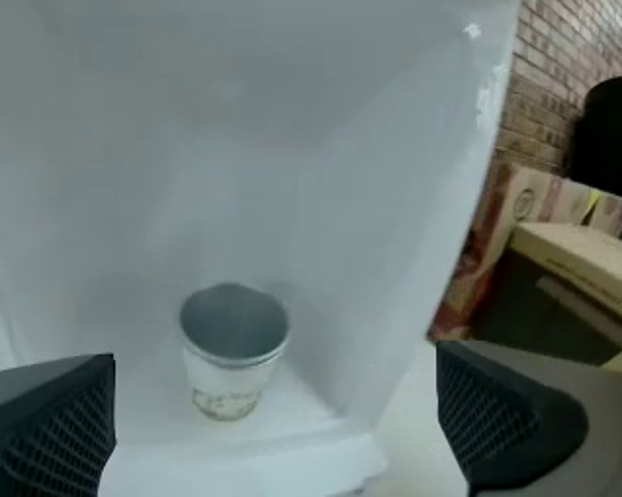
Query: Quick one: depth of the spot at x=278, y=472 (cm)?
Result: about 24.5cm
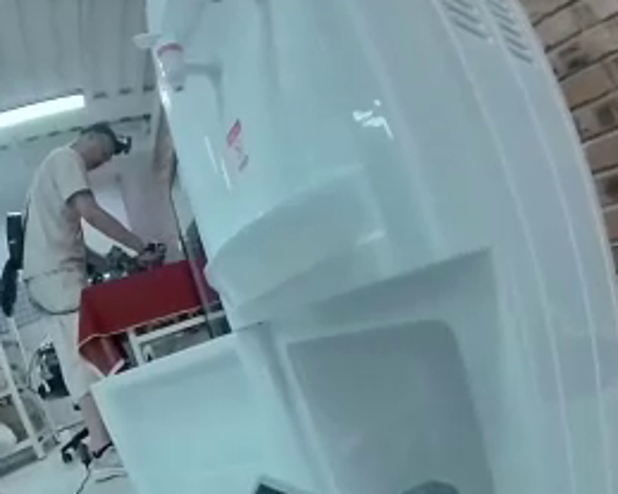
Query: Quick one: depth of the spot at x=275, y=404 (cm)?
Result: about 37.2cm
